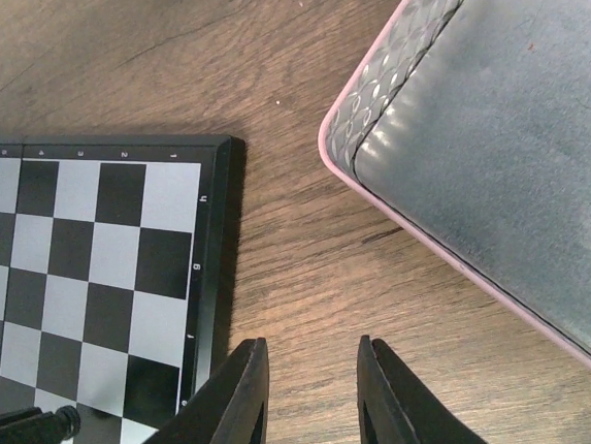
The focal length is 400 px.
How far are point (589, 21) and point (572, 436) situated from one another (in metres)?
0.152

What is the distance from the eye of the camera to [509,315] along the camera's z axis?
5.98 inches

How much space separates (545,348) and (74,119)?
273 millimetres

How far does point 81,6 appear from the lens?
25.0 centimetres

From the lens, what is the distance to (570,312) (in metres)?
0.142

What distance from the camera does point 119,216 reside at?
208 millimetres

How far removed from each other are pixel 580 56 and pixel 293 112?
0.381ft

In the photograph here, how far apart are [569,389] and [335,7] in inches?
7.27

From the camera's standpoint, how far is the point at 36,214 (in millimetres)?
232

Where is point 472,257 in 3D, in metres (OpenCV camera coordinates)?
(0.070, 0.014, 0.155)

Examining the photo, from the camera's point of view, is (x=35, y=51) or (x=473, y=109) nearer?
(x=473, y=109)

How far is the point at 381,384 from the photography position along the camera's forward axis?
0.073 m

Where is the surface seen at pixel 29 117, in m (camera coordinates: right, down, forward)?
(-0.174, -0.068, 0.264)

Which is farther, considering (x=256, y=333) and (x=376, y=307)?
(x=256, y=333)

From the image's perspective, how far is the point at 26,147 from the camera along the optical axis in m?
0.239

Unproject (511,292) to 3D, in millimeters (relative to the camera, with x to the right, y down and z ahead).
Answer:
(82, 27, 150)

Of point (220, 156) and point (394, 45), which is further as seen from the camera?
point (220, 156)

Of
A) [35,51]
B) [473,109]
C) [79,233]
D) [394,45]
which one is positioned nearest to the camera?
[394,45]

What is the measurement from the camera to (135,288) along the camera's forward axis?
7.93 inches

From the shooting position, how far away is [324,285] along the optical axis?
181 mm

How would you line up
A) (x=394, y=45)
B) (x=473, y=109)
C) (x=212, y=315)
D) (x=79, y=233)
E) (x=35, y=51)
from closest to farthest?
(x=394, y=45), (x=473, y=109), (x=212, y=315), (x=79, y=233), (x=35, y=51)

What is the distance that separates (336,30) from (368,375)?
0.516ft

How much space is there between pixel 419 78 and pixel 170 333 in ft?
0.524
